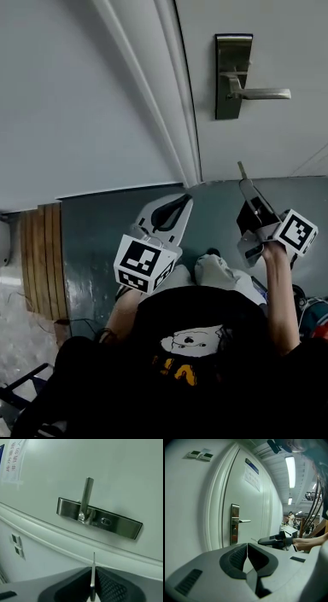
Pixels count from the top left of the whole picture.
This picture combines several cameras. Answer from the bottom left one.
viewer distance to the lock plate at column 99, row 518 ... 297 millimeters.
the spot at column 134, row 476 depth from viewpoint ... 229 millimeters.
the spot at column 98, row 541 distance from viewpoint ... 340 millimeters.
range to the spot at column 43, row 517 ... 400 millimeters.
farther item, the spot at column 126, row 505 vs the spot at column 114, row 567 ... The spot at column 114, row 567.
